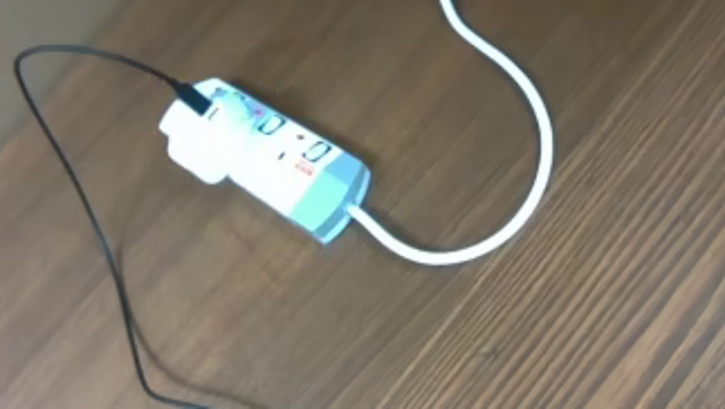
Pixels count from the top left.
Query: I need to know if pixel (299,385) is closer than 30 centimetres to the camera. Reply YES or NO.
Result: NO.
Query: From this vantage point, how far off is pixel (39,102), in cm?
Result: About 76.6 centimetres.
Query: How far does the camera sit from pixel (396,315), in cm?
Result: About 49.4 centimetres.
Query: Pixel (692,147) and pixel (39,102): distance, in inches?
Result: About 24.5 inches.
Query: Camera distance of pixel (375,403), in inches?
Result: About 18.6 inches.
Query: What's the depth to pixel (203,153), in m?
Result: About 0.563 metres.
